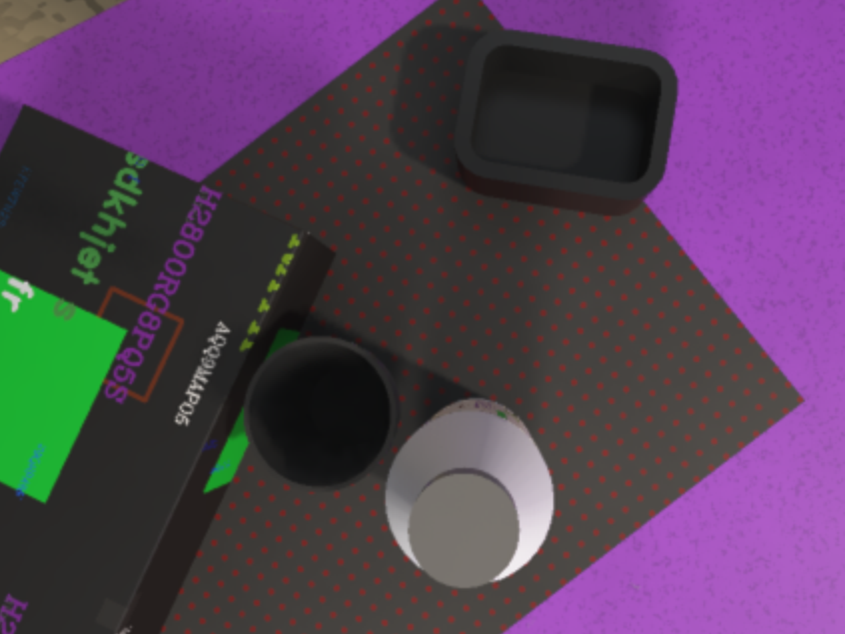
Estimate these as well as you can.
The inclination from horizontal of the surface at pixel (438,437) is 67 degrees.
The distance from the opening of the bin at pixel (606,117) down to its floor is 0.033 m.
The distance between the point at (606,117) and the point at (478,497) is 0.234 m.
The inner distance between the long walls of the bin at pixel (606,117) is 0.054 m.
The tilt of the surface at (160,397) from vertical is 90 degrees.
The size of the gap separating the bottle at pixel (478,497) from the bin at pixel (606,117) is 0.098 m.
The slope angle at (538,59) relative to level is 89 degrees.
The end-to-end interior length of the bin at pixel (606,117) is 0.079 m.
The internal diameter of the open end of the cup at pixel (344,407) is 0.057 m.
